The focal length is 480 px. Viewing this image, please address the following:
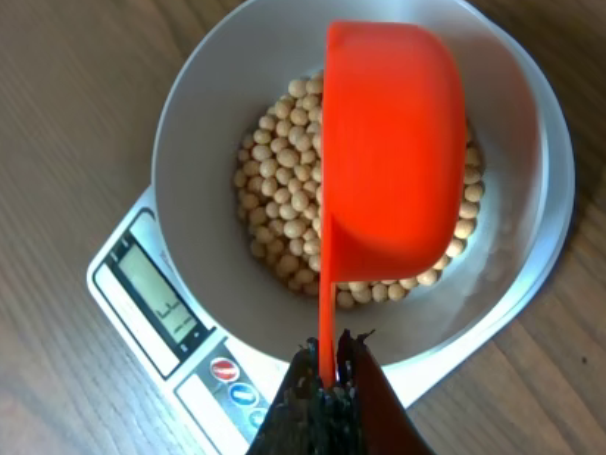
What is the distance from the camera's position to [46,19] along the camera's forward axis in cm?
27.6

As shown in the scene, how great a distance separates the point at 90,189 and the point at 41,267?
57 mm

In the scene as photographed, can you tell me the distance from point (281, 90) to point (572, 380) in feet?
0.537

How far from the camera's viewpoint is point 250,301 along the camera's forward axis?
16.3cm

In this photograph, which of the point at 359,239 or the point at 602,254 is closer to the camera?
the point at 359,239

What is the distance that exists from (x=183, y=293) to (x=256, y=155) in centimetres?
8.7

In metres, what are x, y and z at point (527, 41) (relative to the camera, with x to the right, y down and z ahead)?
(0.095, -0.078, 0.195)

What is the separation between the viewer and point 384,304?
0.556ft

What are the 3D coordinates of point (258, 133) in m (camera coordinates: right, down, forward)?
(-0.016, -0.035, 0.175)

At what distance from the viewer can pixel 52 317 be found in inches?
10.98

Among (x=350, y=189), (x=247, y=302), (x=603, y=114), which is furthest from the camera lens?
(x=603, y=114)

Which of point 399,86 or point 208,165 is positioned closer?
point 399,86

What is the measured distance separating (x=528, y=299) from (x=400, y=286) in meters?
0.056

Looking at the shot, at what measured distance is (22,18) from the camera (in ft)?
0.926

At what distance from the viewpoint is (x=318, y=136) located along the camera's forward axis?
0.167 metres

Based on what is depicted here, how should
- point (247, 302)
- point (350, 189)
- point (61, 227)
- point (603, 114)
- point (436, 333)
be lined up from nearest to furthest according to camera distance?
point (350, 189), point (436, 333), point (247, 302), point (603, 114), point (61, 227)

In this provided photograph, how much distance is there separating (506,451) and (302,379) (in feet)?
0.523

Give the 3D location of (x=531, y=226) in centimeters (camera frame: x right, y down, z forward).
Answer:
(5.9, 0.0, 12.1)

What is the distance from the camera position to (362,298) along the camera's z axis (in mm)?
173

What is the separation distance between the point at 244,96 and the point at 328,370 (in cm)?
11.3

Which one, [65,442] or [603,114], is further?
[65,442]

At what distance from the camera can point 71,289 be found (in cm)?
27.4

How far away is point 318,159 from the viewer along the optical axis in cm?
16.9
